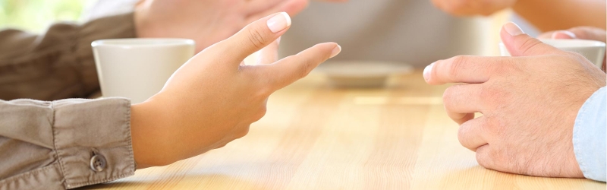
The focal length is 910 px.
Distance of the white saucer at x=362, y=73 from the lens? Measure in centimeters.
Approximately 116.0 centimeters.
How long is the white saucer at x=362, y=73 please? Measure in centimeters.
Best guess, 12.2 centimeters.
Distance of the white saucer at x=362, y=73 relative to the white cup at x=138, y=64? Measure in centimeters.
It comes to 36.4 centimeters.
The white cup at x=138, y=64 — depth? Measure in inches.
Around 34.6 inches.
